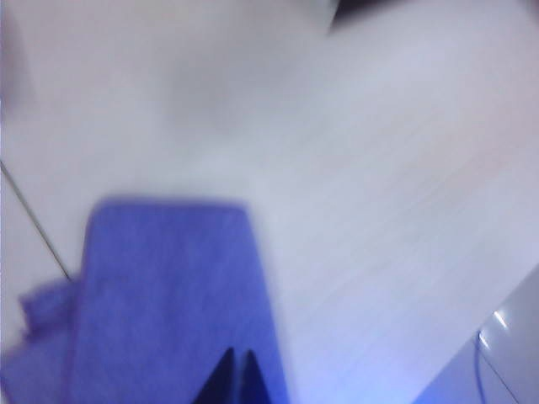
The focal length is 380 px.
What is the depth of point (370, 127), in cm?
37.8
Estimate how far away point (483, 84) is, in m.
0.44
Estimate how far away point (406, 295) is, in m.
0.34
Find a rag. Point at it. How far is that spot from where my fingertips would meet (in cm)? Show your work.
Where the fingertips would meet: at (239, 356), depth ≈ 9.5 cm
Rag: at (168, 295), depth ≈ 27.3 cm
Forward = object depth - fingertip depth = 27.3 - 9.5 = 17.8 cm
Right of the fingertips ≈ -6.8 cm
Down from the fingertips ≈ 2.8 cm
Total distance = √(forward² + right² + down²) = √(17.8² + (-6.8)² + 2.8²) = 19.3 cm
